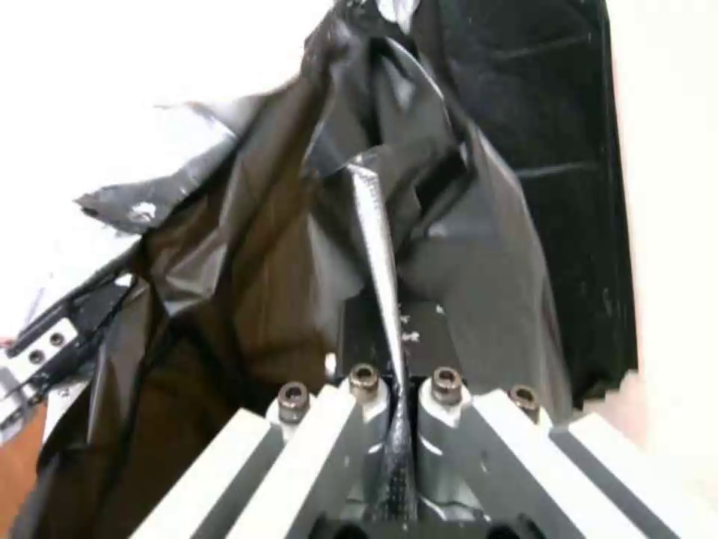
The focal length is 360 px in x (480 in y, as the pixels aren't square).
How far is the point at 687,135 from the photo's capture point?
29.4 centimetres

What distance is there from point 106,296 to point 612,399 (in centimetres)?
48.1

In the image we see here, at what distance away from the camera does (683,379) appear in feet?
1.20

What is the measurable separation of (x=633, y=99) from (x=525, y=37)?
0.352 feet

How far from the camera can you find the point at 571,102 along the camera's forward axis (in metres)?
0.28

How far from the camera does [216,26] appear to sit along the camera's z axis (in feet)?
1.47

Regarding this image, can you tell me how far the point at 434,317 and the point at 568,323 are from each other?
0.922 feet

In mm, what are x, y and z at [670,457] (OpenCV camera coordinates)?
(344, 153, 402)

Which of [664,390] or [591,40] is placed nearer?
[591,40]

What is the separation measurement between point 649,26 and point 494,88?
119mm

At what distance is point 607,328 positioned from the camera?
12.98 inches

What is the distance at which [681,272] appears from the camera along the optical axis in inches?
13.09

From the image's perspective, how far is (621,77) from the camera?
0.30 meters

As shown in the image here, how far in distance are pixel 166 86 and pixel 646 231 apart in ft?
1.96

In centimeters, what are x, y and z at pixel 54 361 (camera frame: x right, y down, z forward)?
(-14.7, 3.2, 17.5)

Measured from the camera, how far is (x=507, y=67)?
290 millimetres

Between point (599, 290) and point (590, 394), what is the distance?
3.38 inches

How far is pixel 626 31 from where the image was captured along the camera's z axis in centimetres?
28.7

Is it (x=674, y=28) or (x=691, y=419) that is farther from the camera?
(x=691, y=419)

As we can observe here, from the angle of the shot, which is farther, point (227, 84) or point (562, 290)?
point (227, 84)

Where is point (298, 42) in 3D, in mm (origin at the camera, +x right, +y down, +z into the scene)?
(-69, -193, 405)
